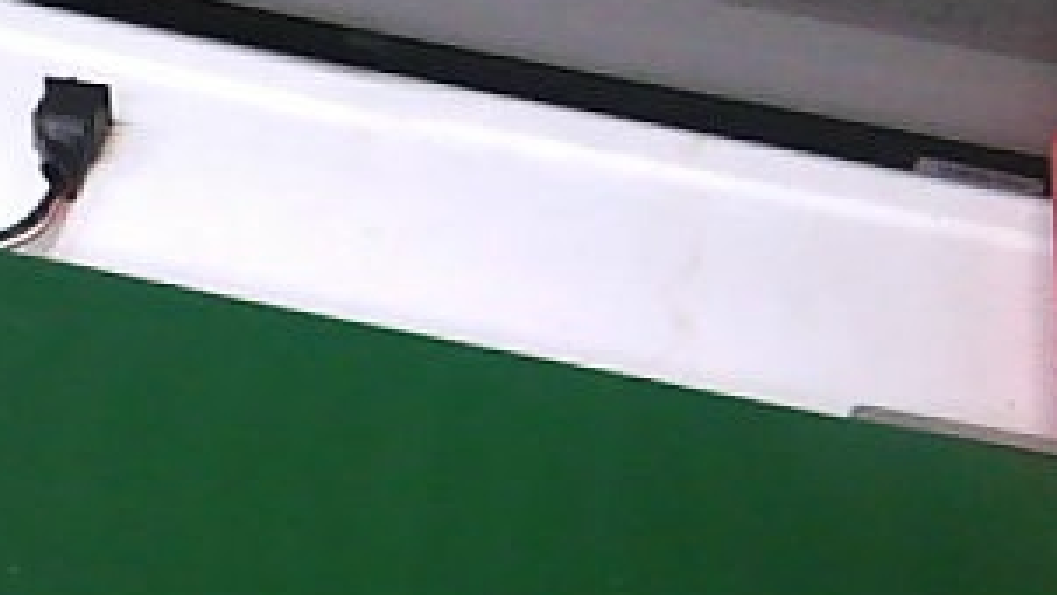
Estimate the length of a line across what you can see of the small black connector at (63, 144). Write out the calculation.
True span ≈ 3.2 cm
Edges: (49, 183), (86, 84)
Span in the image = √((86 − 49)² + (183 − 84)²) = 106 px
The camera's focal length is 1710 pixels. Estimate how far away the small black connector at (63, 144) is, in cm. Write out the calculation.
Distance from the camera = focal length × true span ÷ span in the image = 1710 × 3.2 ÷ 106 = 51.6 cm
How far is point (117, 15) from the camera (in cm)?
54.9
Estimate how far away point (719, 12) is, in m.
0.494
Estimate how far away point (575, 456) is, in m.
0.359
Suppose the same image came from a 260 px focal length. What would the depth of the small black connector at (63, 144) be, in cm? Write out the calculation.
Distance from the camera = focal length × true span ÷ span in the image = 260 × 3.2 ÷ 106 = 7.8 cm
